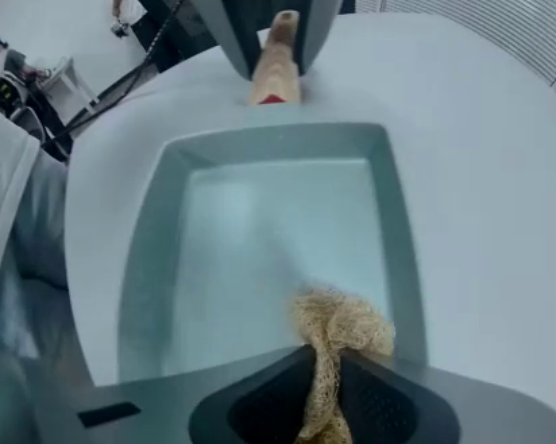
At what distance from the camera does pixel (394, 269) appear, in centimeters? 9.9 centimeters.
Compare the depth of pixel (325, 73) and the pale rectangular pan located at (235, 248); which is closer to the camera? The pale rectangular pan located at (235, 248).
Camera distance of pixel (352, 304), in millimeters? 107 millimeters.
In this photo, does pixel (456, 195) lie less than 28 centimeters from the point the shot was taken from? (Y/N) Y.
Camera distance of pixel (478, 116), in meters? 0.147 meters.
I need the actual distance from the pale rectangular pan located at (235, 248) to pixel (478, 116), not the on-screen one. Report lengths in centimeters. 27.6 centimeters.
